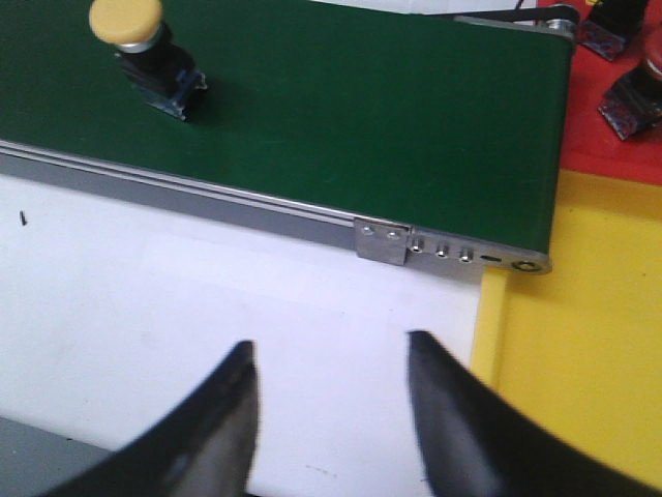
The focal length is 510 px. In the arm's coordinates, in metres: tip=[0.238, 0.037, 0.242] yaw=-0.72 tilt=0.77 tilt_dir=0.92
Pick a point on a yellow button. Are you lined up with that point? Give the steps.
Yellow button: at (118, 21)
Going straight down, the gripper lands at: (364, 429)
Offset right in the image ≈ -0.114 m
Offset up in the image ≈ 0.194 m
Image right, in the arm's axes = (cos(yaw), sin(yaw)) = (cos(-0.72), sin(-0.72)) = (0.752, -0.659)
Image up, in the arm's axes = (-sin(yaw), cos(yaw)) = (0.659, 0.752)
Move = offset right * image right + offset up * image up = -0.114 * (0.752, -0.659) + 0.194 * (0.659, 0.752) = (0.042, 0.221) m
New position = tip + move = (0.238, 0.037) + (0.042, 0.221) = (0.280, 0.258) m
Length of the move = sqrt(0.042^2 + 0.221^2) = 0.225 m
Lined up (within 0.02 m)? 0.225 >= 0.02, so no
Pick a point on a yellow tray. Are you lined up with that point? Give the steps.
Yellow tray: at (569, 344)
Going straight down, the gripper lands at: (364, 429)
Offset right in the image ≈ 0.132 m
Offset up in the image ≈ 0.048 m
Image right, in the arm's axes = (cos(yaw), sin(yaw)) = (cos(-0.72), sin(-0.72)) = (0.752, -0.659)
Image up, in the arm's axes = (-sin(yaw), cos(yaw)) = (0.659, 0.752)
Move = offset right * image right + offset up * image up = 0.132 * (0.752, -0.659) + 0.048 * (0.659, 0.752) = (0.131, -0.051) m
New position = tip + move = (0.238, 0.037) + (0.131, -0.051) = (0.369, -0.014) m
Length of the move = sqrt(0.131^2 + (-0.051)^2) = 0.141 m
Lined up (within 0.02 m)? 0.141 >= 0.02, so no
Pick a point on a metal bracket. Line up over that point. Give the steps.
Metal bracket: at (380, 238)
Going straight down, the gripper lands at: (364, 429)
Offset right in the image ≈ 0.016 m
Offset up in the image ≈ 0.107 m
Image right, in the arm's axes = (cos(yaw), sin(yaw)) = (cos(-0.72), sin(-0.72)) = (0.752, -0.659)
Image up, in the arm's axes = (-sin(yaw), cos(yaw)) = (0.659, 0.752)
Move = offset right * image right + offset up * image up = 0.016 * (0.752, -0.659) + 0.107 * (0.659, 0.752) = (0.083, 0.070) m
New position = tip + move = (0.238, 0.037) + (0.083, 0.070) = (0.321, 0.107) m
Length of the move = sqrt(0.083^2 + 0.070^2) = 0.109 m
Lined up before the move (within 0.02 m)? 0.109 >= 0.02, so no
